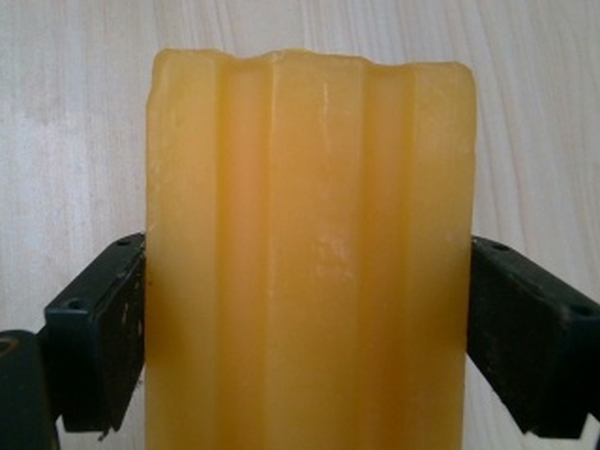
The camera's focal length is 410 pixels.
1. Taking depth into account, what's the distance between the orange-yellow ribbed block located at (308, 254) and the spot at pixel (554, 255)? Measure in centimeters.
About 20.3 cm.
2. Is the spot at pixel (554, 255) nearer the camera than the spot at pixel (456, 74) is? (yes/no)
No.
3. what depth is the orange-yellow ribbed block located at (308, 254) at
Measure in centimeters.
About 8.0 cm.
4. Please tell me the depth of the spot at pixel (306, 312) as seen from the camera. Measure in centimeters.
About 8.0 cm.
